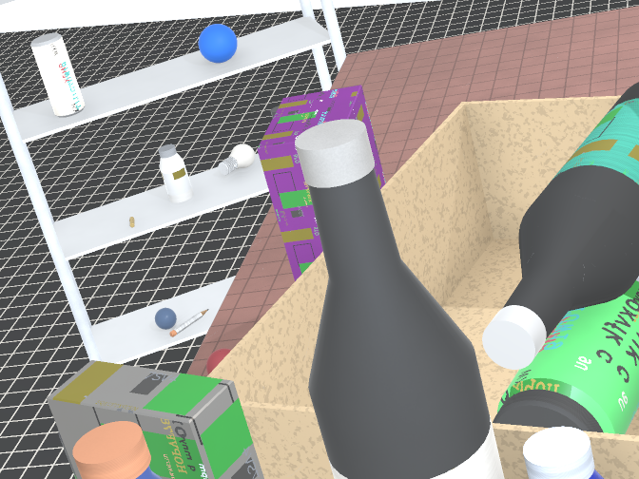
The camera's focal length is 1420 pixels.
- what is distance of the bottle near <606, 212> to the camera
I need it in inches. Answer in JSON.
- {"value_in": 32.1}
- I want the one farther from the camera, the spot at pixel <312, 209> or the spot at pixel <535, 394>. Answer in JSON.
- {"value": "spot at pixel <312, 209>"}
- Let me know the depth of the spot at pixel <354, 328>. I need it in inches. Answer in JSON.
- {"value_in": 23.6}
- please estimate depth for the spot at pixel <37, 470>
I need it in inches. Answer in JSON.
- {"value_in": 106.6}
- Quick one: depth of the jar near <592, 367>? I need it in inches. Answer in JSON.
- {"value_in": 31.9}
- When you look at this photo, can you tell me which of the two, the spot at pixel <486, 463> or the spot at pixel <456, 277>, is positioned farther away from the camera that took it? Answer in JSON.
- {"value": "spot at pixel <456, 277>"}
